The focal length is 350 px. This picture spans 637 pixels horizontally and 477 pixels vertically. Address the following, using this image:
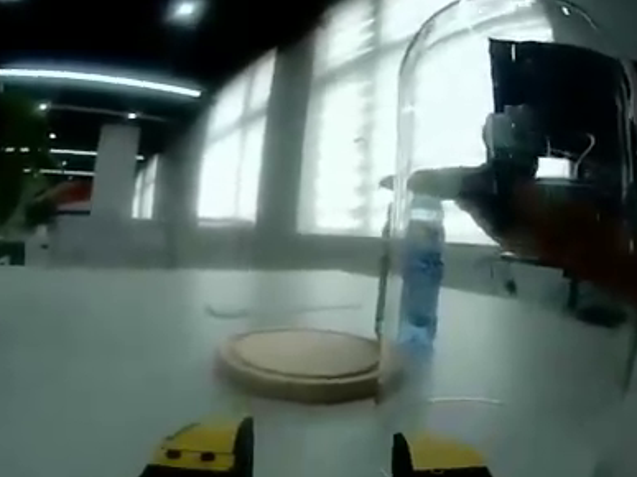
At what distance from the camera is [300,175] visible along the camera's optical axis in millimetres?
2503

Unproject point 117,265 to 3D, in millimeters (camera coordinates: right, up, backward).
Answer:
(-666, -73, -1019)

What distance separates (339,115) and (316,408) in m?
2.230

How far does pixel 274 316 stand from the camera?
1.790ft

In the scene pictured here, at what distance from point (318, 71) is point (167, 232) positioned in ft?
6.393

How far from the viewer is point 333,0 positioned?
97.40 inches

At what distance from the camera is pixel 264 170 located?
9.623ft

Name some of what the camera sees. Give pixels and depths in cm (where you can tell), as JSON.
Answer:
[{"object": "clear glass dome cover", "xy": [525, 109]}, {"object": "white table", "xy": [48, 389], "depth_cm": 19.2}, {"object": "Mizone bottle", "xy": [420, 282]}]

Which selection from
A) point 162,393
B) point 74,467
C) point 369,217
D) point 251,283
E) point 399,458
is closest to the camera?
point 399,458

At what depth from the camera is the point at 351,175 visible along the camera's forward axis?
2.092 metres

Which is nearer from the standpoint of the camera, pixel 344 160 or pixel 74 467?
pixel 74 467

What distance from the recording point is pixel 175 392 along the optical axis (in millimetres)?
236

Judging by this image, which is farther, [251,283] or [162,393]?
[251,283]

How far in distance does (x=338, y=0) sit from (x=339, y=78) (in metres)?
0.867

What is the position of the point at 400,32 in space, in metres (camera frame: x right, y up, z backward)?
(0.491, 1.315, -1.880)

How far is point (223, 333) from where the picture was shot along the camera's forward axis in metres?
0.424

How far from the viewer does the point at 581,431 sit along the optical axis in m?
0.170

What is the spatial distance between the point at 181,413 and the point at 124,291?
21.32 inches
